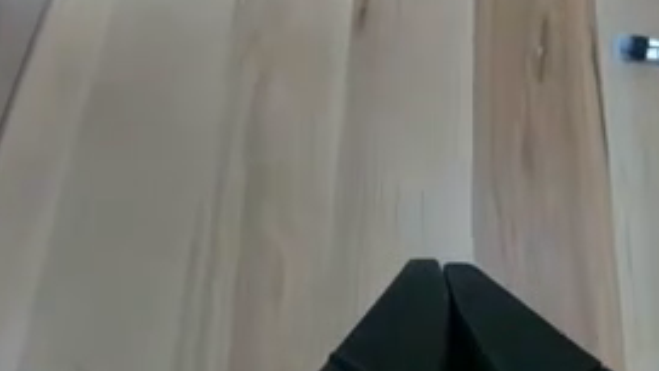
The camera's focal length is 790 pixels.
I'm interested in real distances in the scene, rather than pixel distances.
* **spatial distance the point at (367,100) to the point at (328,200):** 40 mm
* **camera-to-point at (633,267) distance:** 234 mm
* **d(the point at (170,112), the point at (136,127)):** 12 mm
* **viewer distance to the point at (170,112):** 275 mm
